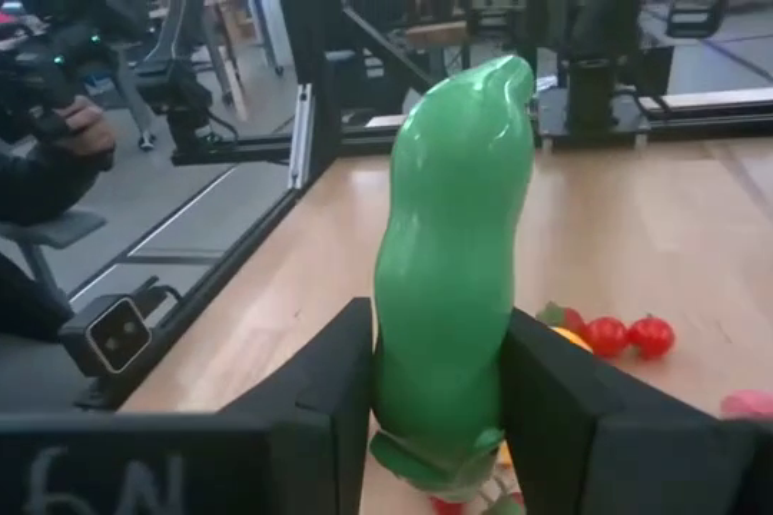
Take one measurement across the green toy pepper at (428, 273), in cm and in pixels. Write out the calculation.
True size: about 2.5 cm
Edge pixels: (377, 268), (512, 282)
Size in the image = sqrt((512 - 377)^2 + (282 - 268)^2) = 136 px
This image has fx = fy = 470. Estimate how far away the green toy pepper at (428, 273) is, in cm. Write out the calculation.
Distance from the camera = focal length * true size / size in the image = 470 * 2.5 / 136 = 8.6 cm
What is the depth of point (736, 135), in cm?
55.2
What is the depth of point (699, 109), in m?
0.592
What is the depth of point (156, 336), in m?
0.371
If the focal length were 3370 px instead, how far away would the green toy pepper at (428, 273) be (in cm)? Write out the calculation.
Distance from the camera = focal length * true size / size in the image = 3370 * 2.5 / 136 = 61.9 cm
